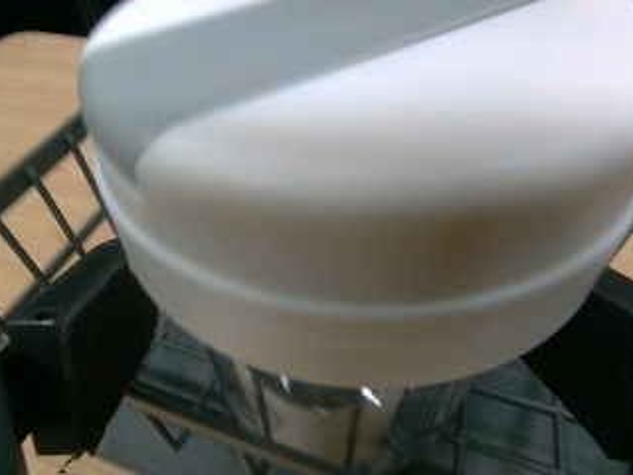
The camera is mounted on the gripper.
Please tell me the depth of pixel (618,268) as seen from the camera.
(a) 35.7 centimetres
(b) 23.5 centimetres
(c) 54.2 centimetres
Answer: (b)
What's the depth of pixel (12,200) in this frame?
(a) 3.4 centimetres
(b) 13.1 centimetres
(c) 5.3 centimetres
(d) 8.3 centimetres
Answer: (b)
3.4 centimetres: is pixel (68,436) farther than that from the camera?
(a) No
(b) Yes
Answer: (b)
Distance, pixel (12,173) to pixel (12,200)? (in cm)
Answer: 0.9 centimetres
